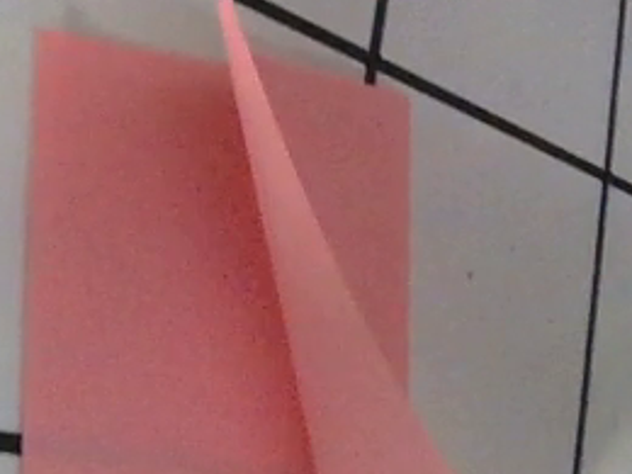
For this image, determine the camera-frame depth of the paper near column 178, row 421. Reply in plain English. The camera sees the paper near column 178, row 421 at a depth of 19.4 cm.
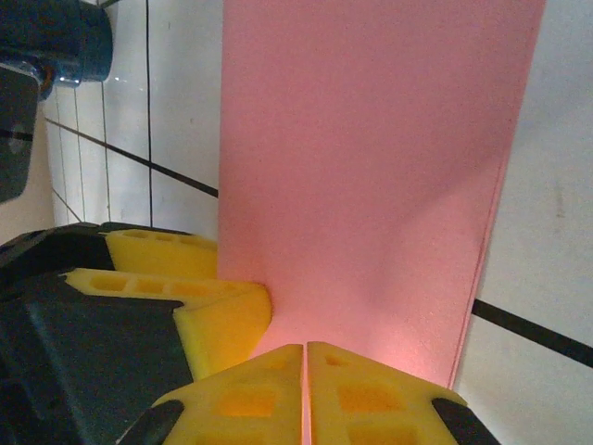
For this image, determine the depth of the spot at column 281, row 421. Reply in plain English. The camera sees the spot at column 281, row 421 at a depth of 5.8 cm.
